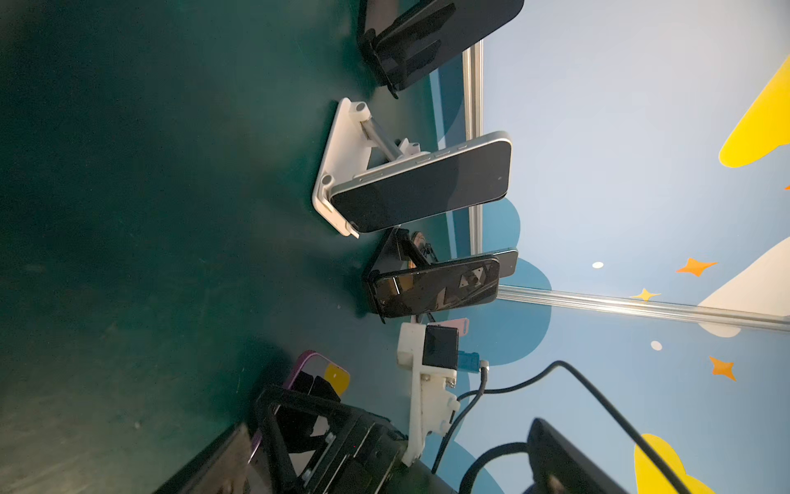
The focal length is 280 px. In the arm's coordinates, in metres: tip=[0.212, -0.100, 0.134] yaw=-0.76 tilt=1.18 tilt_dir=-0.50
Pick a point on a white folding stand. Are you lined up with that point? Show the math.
White folding stand: at (355, 134)
Where the gripper would land, going straight down: (160, 360)
Offset right in the image: about 0.180 m
Offset up in the image: about 0.133 m
Image right, in the arm's axes = (cos(yaw), sin(yaw)) = (cos(-0.76), sin(-0.76)) = (0.725, -0.689)
Image up, in the arm's axes = (-sin(yaw), cos(yaw)) = (0.689, 0.725)
Move = offset right * image right + offset up * image up = 0.180 * (0.725, -0.689) + 0.133 * (0.689, 0.725) = (0.222, -0.028) m
New position = tip + move = (0.212, -0.100) + (0.222, -0.028) = (0.434, -0.128) m
Length of the move = sqrt(0.222^2 + (-0.028)^2) = 0.224 m
Lined up (within 0.02 m)? 0.224 >= 0.02, so no
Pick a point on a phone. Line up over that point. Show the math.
Phone: at (459, 177)
Where the gripper would land, going straight down: (160, 360)
Offset right in the image: about 0.160 m
Offset up in the image: about 0.091 m
Image right, in the arm's axes = (cos(yaw), sin(yaw)) = (cos(-0.76), sin(-0.76)) = (0.725, -0.689)
Image up, in the arm's axes = (-sin(yaw), cos(yaw)) = (0.689, 0.725)
Move = offset right * image right + offset up * image up = 0.160 * (0.725, -0.689) + 0.091 * (0.689, 0.725) = (0.179, -0.044) m
New position = tip + move = (0.212, -0.100) + (0.179, -0.044) = (0.391, -0.144) m
Length of the move = sqrt(0.179^2 + (-0.044)^2) = 0.184 m
Lined up before moving (within 0.02 m)? 0.184 >= 0.02, so no
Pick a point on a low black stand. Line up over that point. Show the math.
Low black stand: at (407, 43)
Where the gripper would land, going straight down: (160, 360)
Offset right in the image: about 0.221 m
Offset up in the image: about 0.217 m
Image right, in the arm's axes = (cos(yaw), sin(yaw)) = (cos(-0.76), sin(-0.76)) = (0.725, -0.689)
Image up, in the arm's axes = (-sin(yaw), cos(yaw)) = (0.689, 0.725)
Move = offset right * image right + offset up * image up = 0.221 * (0.725, -0.689) + 0.217 * (0.689, 0.725) = (0.310, 0.005) m
New position = tip + move = (0.212, -0.100) + (0.310, 0.005) = (0.522, -0.095) m
Length of the move = sqrt(0.310^2 + 0.005^2) = 0.310 m
Lined up before moving (within 0.02 m)? 0.310 >= 0.02, so no
